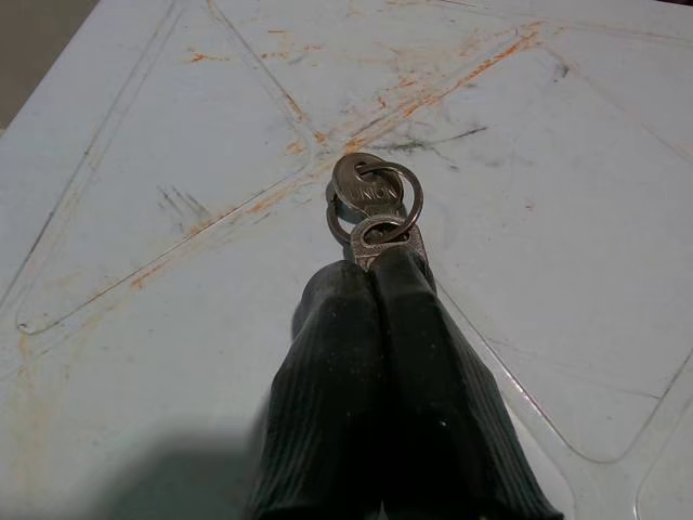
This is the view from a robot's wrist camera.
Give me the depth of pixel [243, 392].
About 92 mm.
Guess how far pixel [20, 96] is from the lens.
About 139 mm.
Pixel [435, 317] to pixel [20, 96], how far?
I'd say 149 mm.
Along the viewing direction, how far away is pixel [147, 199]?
The depth is 115 mm.
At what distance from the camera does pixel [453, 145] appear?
Its depth is about 133 mm.
